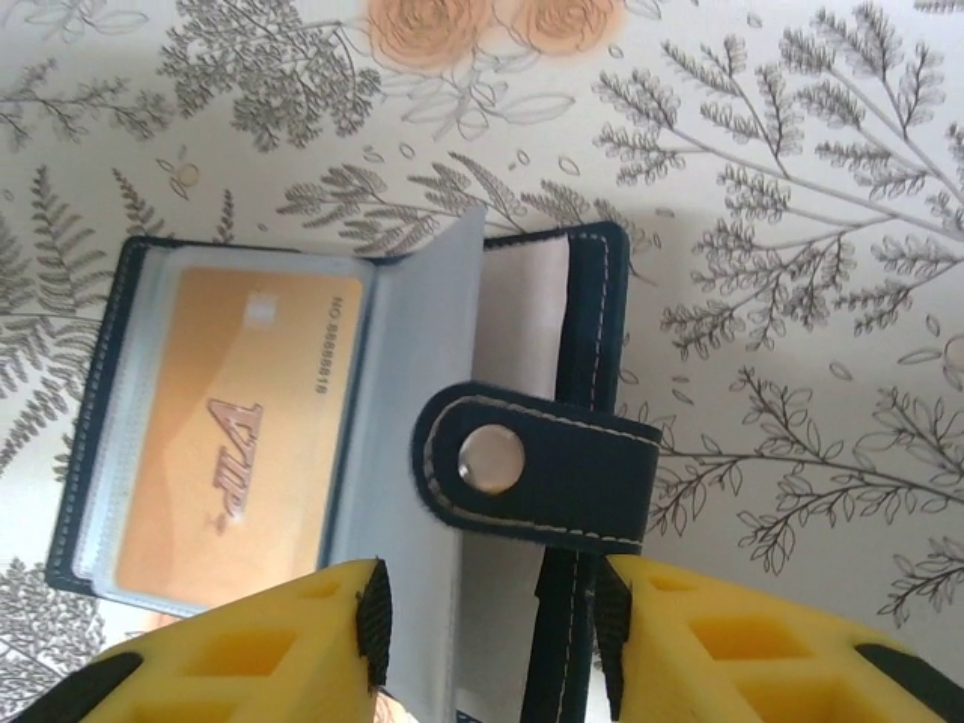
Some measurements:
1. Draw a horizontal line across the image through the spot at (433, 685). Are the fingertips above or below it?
above
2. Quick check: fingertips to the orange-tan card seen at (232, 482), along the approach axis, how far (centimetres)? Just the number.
5.1
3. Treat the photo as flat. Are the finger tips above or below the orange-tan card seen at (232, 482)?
below
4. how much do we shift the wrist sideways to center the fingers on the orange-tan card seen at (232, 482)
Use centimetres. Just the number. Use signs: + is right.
-6.4
